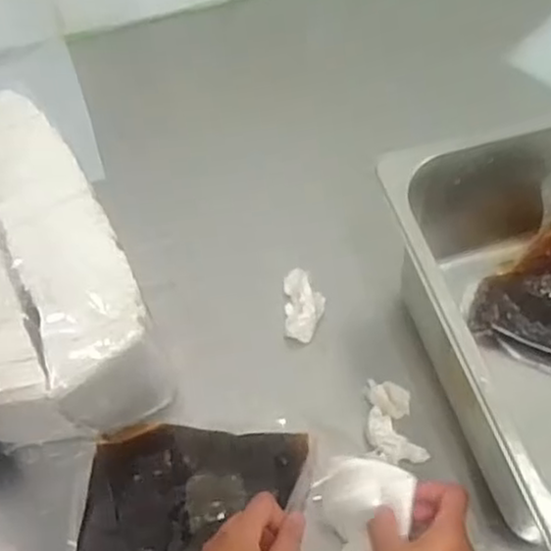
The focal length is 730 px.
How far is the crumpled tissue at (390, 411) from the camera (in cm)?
61.5
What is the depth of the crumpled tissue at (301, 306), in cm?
65.9
